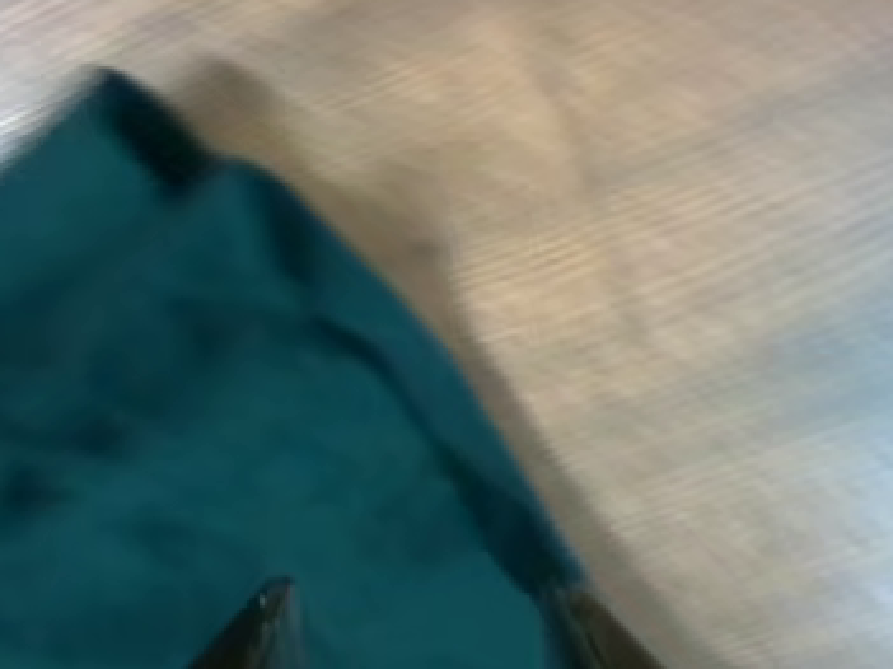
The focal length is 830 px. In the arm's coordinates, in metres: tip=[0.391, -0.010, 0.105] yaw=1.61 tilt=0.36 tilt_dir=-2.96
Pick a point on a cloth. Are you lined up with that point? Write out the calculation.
Cloth: at (138, 415)
Spot straight below the gripper: (465, 420)
Error right in the image ≈ -0.085 m
Error up in the image ≈ -0.001 m
Image right, in the arm's axes = (cos(yaw), sin(yaw)) = (cos(1.61), sin(1.61)) = (-0.039, 0.999)
Image up, in the arm's axes = (-sin(yaw), cos(yaw)) = (-0.999, -0.039)
Move = error right × image right + error up × image up = -0.085 × (-0.039, 0.999) + (-0.001) × (-0.999, -0.039) = (0.004, -0.085) m
New position = tip + move = (0.391, -0.010) + (0.004, -0.085) = (0.395, -0.095) m
Length of the move = √(0.004² + (-0.085)²) = 0.085 m
Lined up (within 0.02 m)? 0.085 ≥ 0.02, so no
